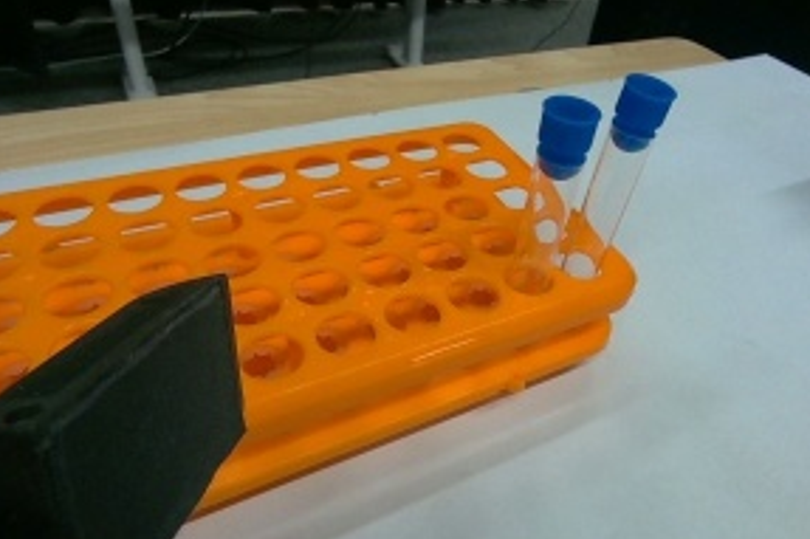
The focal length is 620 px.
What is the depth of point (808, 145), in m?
0.441
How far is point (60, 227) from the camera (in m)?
0.205
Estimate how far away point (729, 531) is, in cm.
20.8
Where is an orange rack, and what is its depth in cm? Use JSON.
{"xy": [357, 229], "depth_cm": 22.8}
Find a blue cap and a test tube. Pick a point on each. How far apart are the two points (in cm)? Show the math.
Blue cap: at (568, 114), depth ≈ 17.0 cm
Test tube: at (647, 97), depth ≈ 17.9 cm
Offset across the image ≈ 2.5 cm
Depth offset = 17.9 - 17.0 = 0.9 cm
Straight-line distance = sqrt(offset across the image^2 + depth offset^2) = sqrt(2.5^2 + 0.9^2) = 2.7 cm
